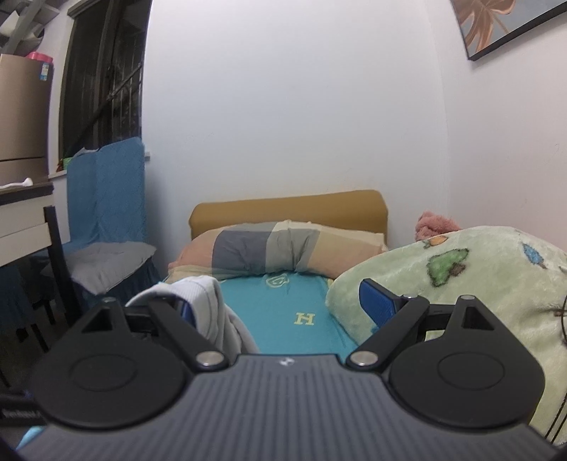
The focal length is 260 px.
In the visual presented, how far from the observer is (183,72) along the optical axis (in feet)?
3.588

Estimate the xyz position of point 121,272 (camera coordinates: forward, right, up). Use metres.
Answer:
(0.813, -0.609, -0.188)

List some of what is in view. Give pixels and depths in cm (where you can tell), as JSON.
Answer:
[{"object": "blue-covered chair", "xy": [106, 213], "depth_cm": 105.3}, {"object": "white garment", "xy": [209, 312]}, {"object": "patchwork pillow", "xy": [280, 248], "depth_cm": 76.4}, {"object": "tan headboard", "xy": [287, 207], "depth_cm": 107.0}, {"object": "pale green fleece blanket", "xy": [494, 268], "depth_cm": 28.8}]

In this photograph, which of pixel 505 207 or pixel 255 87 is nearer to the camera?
pixel 505 207

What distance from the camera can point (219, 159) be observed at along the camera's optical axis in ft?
3.823

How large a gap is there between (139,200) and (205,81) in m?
0.638

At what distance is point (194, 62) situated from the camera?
1.081 meters

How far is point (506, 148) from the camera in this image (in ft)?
2.122

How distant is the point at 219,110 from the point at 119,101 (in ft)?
2.423

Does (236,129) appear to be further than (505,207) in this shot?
Yes

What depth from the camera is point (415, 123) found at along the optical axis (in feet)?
3.474

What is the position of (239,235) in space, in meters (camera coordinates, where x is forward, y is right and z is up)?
(0.812, -0.152, -0.044)

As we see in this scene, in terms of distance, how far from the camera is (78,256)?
808 mm

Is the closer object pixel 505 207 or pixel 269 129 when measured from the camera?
pixel 505 207

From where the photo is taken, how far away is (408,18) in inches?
37.10

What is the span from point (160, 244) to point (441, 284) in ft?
4.221

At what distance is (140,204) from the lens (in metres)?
1.004

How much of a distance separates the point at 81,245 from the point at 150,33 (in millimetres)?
1232
